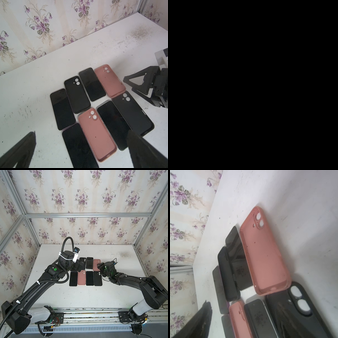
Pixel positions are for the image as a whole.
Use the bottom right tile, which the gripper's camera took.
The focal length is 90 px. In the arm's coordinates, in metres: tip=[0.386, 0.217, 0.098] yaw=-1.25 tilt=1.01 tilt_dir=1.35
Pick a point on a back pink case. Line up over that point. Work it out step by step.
Back pink case: at (263, 251)
Spot straight below the gripper: (282, 289)
Error right in the picture ≈ -0.046 m
Error up in the picture ≈ 0.052 m
Picture right, in the arm's axes = (cos(yaw), sin(yaw)) = (cos(-1.25), sin(-1.25)) = (0.315, -0.949)
Picture up, in the arm's axes = (-sin(yaw), cos(yaw)) = (0.949, 0.315)
Move = error right × picture right + error up × picture up = -0.046 × (0.315, -0.949) + 0.052 × (0.949, 0.315) = (0.035, 0.060) m
Goal = tip + move = (0.386, 0.217) + (0.035, 0.060) = (0.421, 0.277) m
Length of the move = √(0.035² + 0.060²) = 0.069 m
Already lined up (within 0.02 m)? 0.069 ≥ 0.02, so no
